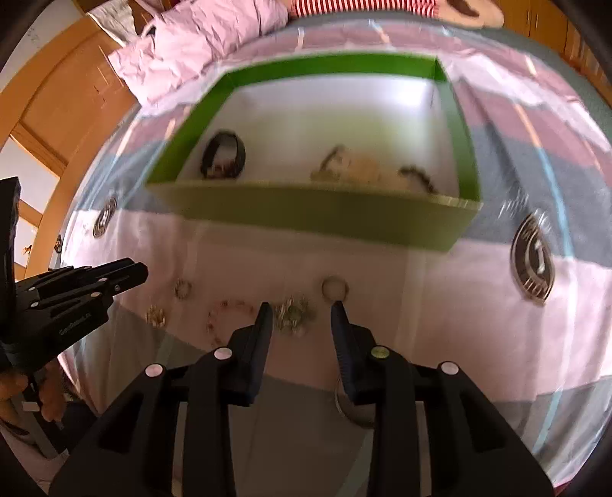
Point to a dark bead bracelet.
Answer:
(417, 174)

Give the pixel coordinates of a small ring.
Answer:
(334, 288)

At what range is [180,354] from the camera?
0.187 metres

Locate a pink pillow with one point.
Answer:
[199,41]

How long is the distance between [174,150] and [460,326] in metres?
0.309

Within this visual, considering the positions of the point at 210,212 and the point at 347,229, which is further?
the point at 210,212

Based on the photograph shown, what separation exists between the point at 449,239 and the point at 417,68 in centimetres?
19.9

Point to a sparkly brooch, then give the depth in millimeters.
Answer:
(292, 313), 170 millimeters

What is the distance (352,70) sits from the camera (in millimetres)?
210

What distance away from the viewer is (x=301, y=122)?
0.255 meters

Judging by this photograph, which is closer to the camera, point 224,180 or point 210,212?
point 210,212

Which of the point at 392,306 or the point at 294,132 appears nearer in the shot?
the point at 392,306

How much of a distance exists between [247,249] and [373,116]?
0.204m

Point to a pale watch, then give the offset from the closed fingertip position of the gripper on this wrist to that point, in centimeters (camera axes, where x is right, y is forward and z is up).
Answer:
(359,168), offset (3.5, 1.1, 8.8)

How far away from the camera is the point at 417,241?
0.159 metres

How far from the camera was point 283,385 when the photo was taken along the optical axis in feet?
0.516

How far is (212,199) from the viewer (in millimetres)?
178

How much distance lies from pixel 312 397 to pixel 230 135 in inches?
10.72

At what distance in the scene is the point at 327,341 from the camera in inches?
6.40

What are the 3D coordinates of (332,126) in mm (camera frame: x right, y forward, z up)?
(35, 240, 140)

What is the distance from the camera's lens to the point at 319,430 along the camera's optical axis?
0.137 metres

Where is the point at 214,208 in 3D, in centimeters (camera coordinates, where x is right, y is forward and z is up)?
(-7.7, 19.5, 3.6)
